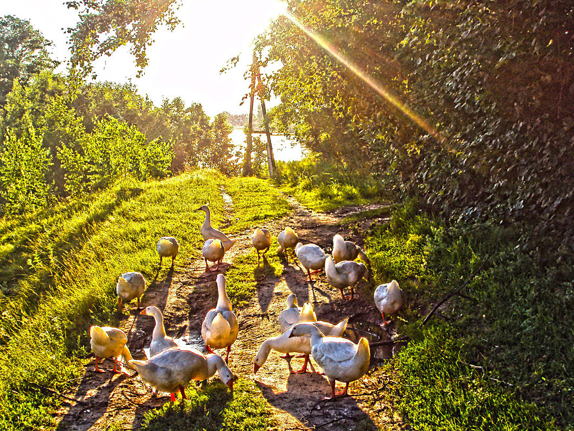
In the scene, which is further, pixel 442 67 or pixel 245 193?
pixel 245 193

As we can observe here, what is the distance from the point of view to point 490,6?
5286 millimetres

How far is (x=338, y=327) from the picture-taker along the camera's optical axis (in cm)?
514

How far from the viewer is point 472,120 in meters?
6.72

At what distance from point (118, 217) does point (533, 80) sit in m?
12.0

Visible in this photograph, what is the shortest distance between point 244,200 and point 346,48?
863cm

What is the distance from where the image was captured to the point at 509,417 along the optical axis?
3779 millimetres

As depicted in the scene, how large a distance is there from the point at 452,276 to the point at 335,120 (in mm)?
13682

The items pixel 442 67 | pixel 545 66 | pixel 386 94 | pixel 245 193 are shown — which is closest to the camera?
pixel 545 66

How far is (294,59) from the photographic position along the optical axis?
11.3 metres

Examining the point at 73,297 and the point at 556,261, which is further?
the point at 73,297

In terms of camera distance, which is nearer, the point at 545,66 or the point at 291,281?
the point at 545,66

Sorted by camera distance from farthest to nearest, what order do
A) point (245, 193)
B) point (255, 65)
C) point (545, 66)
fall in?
point (245, 193)
point (255, 65)
point (545, 66)

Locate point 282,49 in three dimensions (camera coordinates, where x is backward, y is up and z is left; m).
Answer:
(-11.30, 4.37, 0.12)

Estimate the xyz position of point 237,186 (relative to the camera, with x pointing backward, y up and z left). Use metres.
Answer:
(-20.86, 1.42, 2.42)

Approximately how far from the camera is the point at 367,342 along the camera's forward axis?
4.41 meters

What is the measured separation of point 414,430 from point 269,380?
5.99ft

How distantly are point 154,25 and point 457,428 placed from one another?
10.3 metres

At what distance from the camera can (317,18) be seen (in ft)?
36.3

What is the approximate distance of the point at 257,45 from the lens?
12006 millimetres

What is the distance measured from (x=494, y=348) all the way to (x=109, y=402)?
436 centimetres

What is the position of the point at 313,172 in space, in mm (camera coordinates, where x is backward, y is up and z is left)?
(-21252, 2127, -1338)

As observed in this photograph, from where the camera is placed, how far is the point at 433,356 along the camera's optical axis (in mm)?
4913
